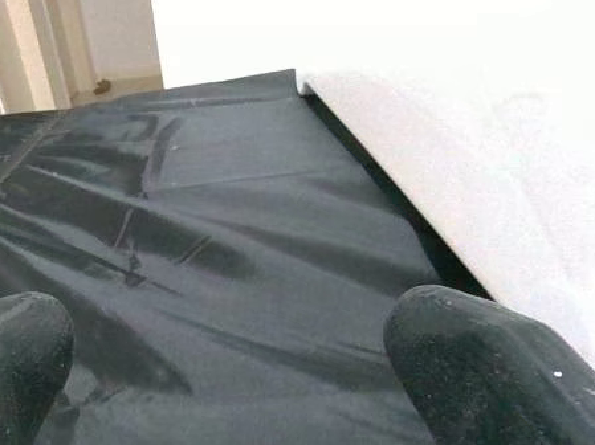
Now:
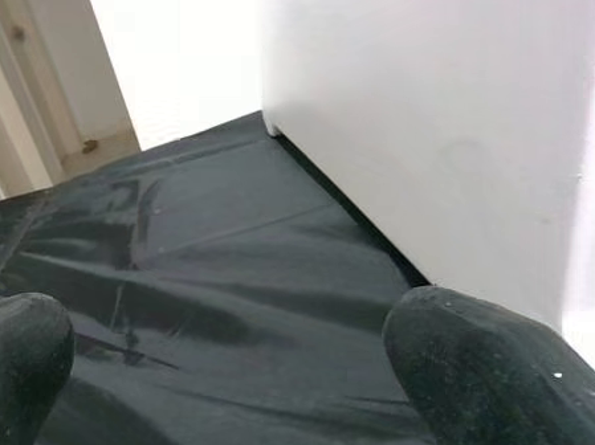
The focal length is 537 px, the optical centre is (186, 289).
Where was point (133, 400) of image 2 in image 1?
[129, 319]
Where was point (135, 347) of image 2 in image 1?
[137, 270]
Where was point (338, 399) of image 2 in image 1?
[335, 345]
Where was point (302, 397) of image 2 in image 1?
[300, 339]
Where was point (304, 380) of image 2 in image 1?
[303, 324]
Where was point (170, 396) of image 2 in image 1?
[167, 320]
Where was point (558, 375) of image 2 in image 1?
on the gripper
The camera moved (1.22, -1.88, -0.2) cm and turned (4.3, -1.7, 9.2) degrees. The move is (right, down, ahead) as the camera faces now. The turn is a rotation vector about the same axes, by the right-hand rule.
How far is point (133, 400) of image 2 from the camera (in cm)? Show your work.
In image 1: (129, 319)
Lens distortion: small
Corrected for the turn = (129, 319) rotated by (-4.3, 1.7, -9.2) degrees = (153, 367)
Disparity in y = 367 - 400 = -33 px
Pixels from centre = 367 - 289 = 78 px
Depth = (focal length * move down - pixels from centre * move ahead) / disparity = (537 * (-1.88) - 78 * (-0.2)) / (-33) = (-1009.56 - (-15.6)) / (-33) = -993.96 / (-33) = 30.1 cm
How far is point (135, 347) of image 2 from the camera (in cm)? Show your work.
In image 1: (137, 270)
Lens distortion: small
Corrected for the turn = (137, 270) rotated by (-4.3, 1.7, -9.2) degrees = (154, 317)
Disparity in y = 317 - 347 = -30 px
Pixels from centre = 317 - 289 = 28 px
Depth = (focal length * move down - pixels from centre * move ahead) / disparity = (537 * (-1.88) - 28 * (-0.2)) / (-30) = (-1009.56 - (-5.6)) / (-30) = -1003.96 / (-30) = 33.5 cm
